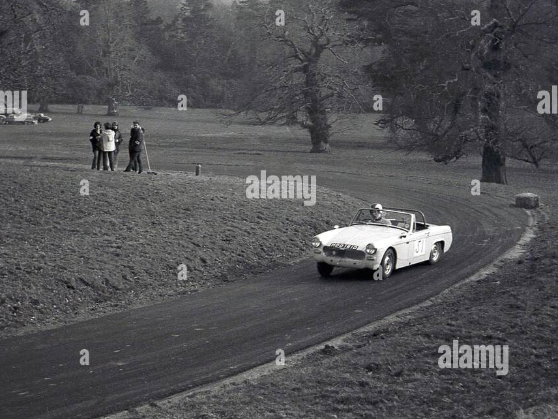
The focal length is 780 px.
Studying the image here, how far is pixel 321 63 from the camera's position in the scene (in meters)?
54.4

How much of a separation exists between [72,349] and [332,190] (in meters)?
20.3

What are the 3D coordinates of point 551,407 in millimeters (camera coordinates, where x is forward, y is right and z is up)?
(8467, 2991, -2169)

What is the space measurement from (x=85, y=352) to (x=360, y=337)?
4401mm

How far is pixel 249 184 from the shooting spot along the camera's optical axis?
92.8 feet

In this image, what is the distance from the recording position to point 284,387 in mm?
9966

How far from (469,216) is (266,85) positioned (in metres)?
31.4

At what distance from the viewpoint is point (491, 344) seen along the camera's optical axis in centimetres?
1142

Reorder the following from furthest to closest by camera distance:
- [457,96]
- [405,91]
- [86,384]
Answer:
[405,91] → [457,96] → [86,384]

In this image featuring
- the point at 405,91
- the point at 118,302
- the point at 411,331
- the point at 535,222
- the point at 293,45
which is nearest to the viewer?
the point at 411,331

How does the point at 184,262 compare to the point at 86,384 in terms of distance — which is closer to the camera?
the point at 86,384

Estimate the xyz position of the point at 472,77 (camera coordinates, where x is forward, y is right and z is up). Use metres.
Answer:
(35.43, 8.85, 6.02)

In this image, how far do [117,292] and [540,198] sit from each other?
21.1m

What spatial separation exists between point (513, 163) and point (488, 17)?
20.9 metres

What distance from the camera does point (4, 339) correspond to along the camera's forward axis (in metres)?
12.8

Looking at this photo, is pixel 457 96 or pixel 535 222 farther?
pixel 457 96

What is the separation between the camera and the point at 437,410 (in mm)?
8852

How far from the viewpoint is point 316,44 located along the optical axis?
5360 cm

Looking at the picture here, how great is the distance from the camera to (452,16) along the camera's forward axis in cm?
3700

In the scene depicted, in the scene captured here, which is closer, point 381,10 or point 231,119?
point 381,10

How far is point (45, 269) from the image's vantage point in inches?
625

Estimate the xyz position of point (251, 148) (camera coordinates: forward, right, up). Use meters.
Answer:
(54.75, -1.95, 4.30)

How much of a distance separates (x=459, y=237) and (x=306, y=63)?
32.4 metres
